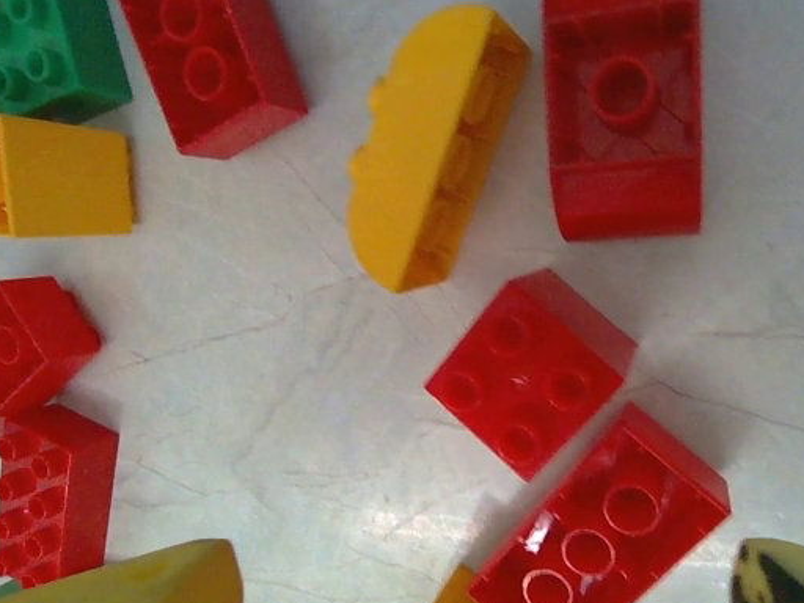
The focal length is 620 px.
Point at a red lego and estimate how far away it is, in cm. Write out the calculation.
Pixel: (638, 501)
Edge pixels: (549, 496), (650, 586)
Span in pixels = √((650 - 549)² + (586 - 496)²) = 135 px
Real span ≈ 3.2 cm
Distance = focal length × real span / span in pixels = 620 × 3.2 / 135 = 14.7 cm
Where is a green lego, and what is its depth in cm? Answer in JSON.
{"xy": [52, 66], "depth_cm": 17.5}
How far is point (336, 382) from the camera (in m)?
0.189
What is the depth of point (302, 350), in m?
0.191
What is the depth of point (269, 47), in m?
0.162
